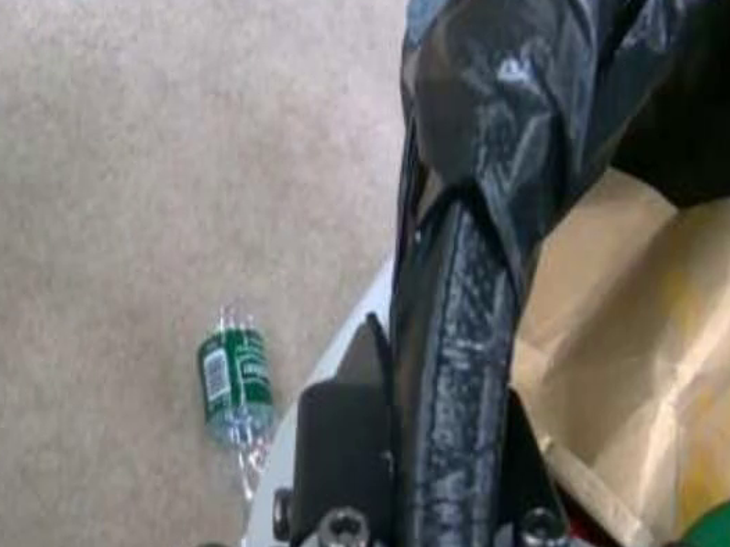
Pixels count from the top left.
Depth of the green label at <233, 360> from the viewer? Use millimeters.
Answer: 573 mm
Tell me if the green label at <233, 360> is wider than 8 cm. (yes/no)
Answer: No
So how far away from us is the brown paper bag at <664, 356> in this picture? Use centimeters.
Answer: 14.5 cm
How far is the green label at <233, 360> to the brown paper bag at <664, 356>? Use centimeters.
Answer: 45.6 cm
